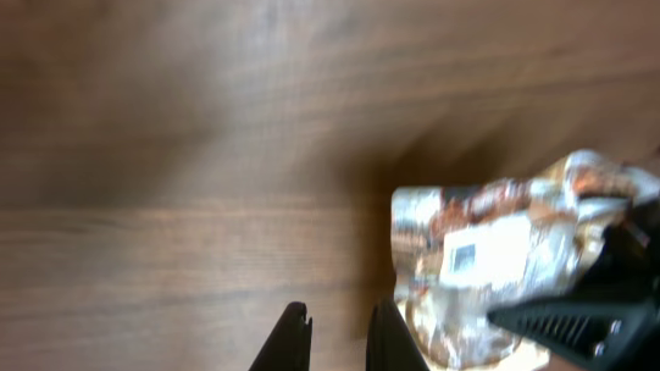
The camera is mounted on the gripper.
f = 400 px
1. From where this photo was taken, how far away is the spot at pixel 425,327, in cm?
27.1 cm.
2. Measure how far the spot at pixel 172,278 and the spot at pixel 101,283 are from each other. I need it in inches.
1.8 in.
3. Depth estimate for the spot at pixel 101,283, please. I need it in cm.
26.2 cm.
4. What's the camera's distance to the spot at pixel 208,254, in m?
0.281 m.
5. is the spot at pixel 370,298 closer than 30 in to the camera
Yes.
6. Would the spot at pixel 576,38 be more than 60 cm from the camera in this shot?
No.
